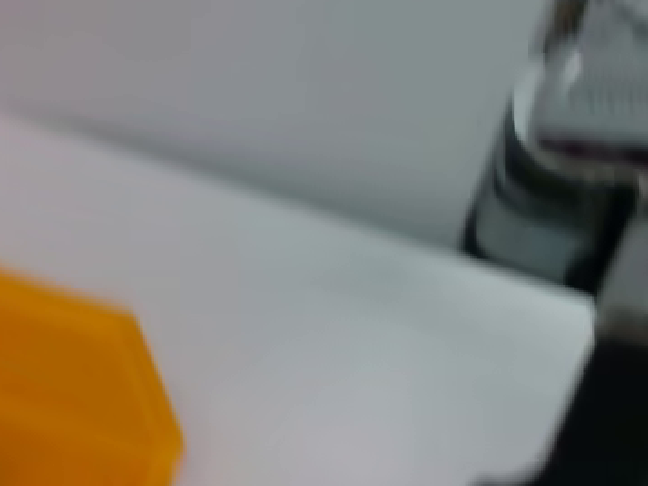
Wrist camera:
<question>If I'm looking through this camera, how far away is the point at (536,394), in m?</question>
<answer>0.65 metres.</answer>
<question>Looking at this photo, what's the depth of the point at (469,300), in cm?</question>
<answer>70 centimetres.</answer>
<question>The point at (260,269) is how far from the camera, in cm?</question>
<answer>68 centimetres.</answer>
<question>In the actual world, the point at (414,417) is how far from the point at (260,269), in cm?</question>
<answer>14 centimetres.</answer>
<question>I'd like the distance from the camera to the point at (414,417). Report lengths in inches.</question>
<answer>24 inches.</answer>
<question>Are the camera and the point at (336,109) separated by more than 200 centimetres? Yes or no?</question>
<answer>No.</answer>
